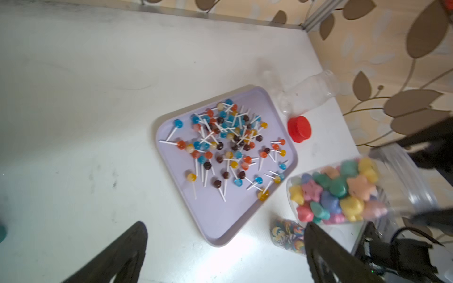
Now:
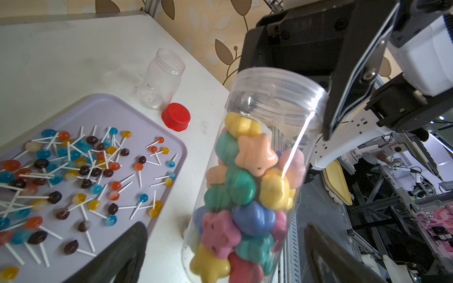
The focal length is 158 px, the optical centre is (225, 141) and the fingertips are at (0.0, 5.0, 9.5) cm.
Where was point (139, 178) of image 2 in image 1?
[260, 164]
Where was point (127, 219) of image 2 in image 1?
[245, 188]
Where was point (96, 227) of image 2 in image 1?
[230, 181]
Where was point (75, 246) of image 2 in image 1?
[220, 185]
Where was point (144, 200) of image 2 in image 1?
[259, 182]
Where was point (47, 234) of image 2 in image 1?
[211, 166]
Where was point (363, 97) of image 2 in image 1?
out of view
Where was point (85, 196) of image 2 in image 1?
[232, 155]
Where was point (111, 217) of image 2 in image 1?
[240, 180]
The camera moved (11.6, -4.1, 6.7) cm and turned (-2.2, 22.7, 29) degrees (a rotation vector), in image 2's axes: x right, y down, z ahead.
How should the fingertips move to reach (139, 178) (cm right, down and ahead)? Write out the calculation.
Same point in image 1: (260, 164)
Lens distortion: small
Without the rotation = (260, 164) rotated by (2.2, -22.7, -29) degrees = (204, 154)
Parallax in x = 204 - 139 = 65 px
Pixels from centre = 204 - 225 = -21 px
Depth = (focal length * move right - pixels from centre * move ahead) / parallax = (158 * 11.6 - (-21) * 6.7) / 65 = (1832.8 - (-140.7)) / 65 = 1973.5 / 65 = 30.4 cm
Right of the camera ~ -16.7 cm
Down from the camera ~ 6.8 cm
From the fingertips = (right, down, depth) - fingertips = (-16.7, 6.8, 30.4) - (0.0, 5.0, 9.5) = (-16.7, 1.8, 20.9) cm
If I closed now, would that point be between the fingertips? no
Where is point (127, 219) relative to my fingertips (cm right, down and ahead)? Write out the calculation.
Same point in image 1: (245, 188)
Lens distortion: small
Without the rotation = (245, 188) rotated by (2.2, -22.7, -29) degrees = (203, 182)
Parallax in x = 203 - 127 = 76 px
Pixels from centre = 203 - 225 = -22 px
Depth = (focal length * move right - pixels from centre * move ahead) / parallax = (158 * 11.6 - (-22) * 6.7) / 76 = (1832.8 - (-147.4)) / 76 = 1980.2 / 76 = 26.1 cm
Right of the camera ~ -16.4 cm
Down from the camera ~ 12.1 cm
From the fingertips = (right, down, depth) - fingertips = (-16.4, 12.1, 26.1) - (0.0, 5.0, 9.5) = (-16.4, 7.1, 16.6) cm
If I closed now, would that point be between the fingertips? no
